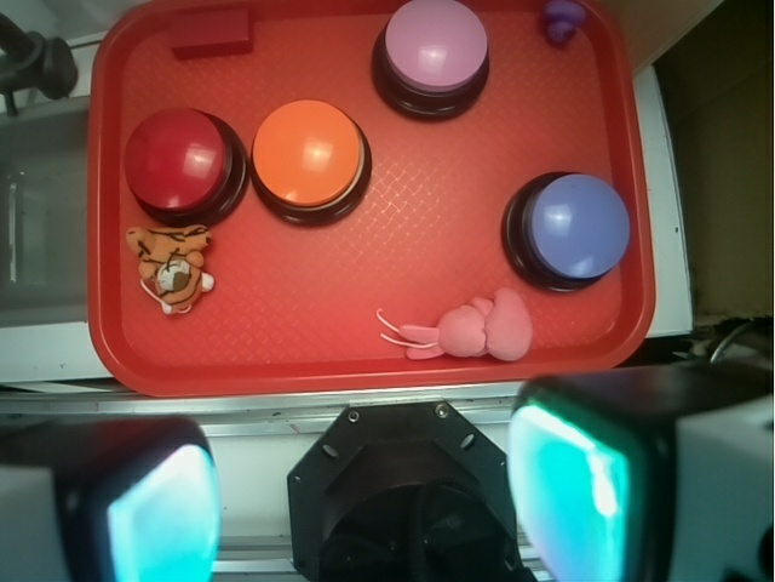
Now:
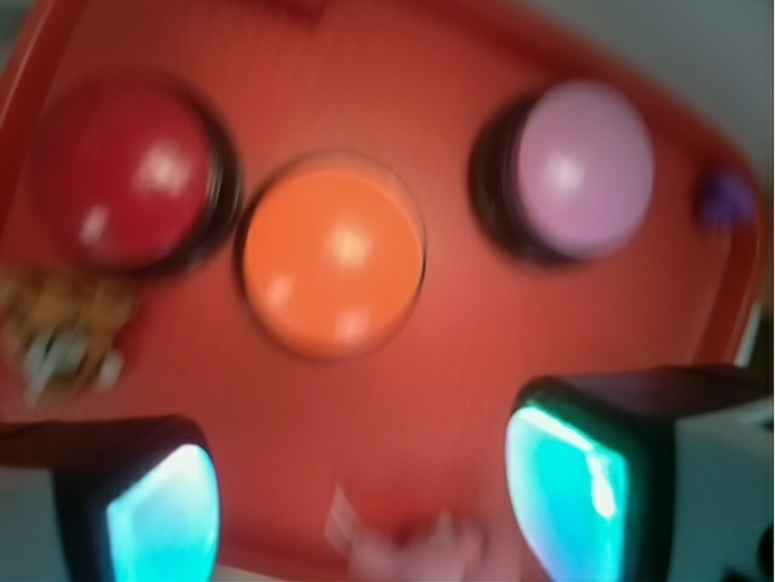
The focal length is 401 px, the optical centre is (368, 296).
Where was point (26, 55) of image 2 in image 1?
[98, 133]
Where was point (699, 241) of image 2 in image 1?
[564, 55]
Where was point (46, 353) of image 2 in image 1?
[169, 278]
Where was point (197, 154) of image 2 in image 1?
[212, 135]
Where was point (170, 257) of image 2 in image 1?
[219, 199]
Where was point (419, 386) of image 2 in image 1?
[404, 225]
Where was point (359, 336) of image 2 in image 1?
[340, 191]
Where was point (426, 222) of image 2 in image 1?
[362, 124]
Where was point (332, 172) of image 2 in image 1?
[287, 111]
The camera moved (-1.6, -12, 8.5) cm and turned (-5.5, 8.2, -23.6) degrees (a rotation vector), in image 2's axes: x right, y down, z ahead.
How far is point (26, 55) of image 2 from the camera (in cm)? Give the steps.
Match in image 1: (98, 133)
Lens distortion: too large to triangulate
Estimated depth ≈ 15.8 cm
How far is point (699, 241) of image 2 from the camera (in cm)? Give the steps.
Match in image 1: (564, 55)
Lens distortion: too large to triangulate
Estimated depth ≈ 22.8 cm
